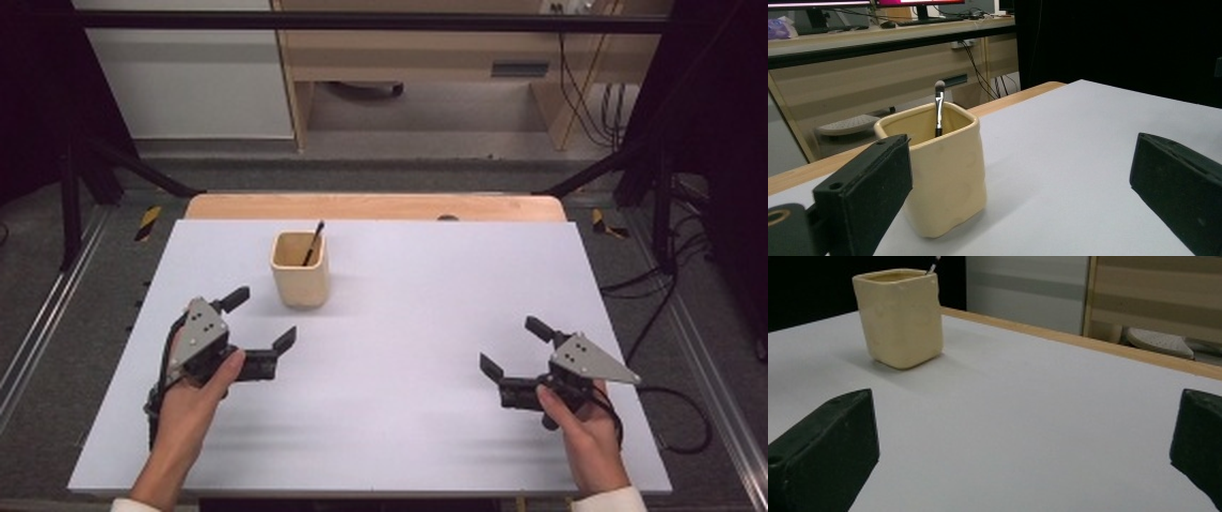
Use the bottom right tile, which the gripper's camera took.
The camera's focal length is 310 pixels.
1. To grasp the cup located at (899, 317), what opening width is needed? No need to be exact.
10 cm
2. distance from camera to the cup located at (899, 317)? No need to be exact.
36 cm
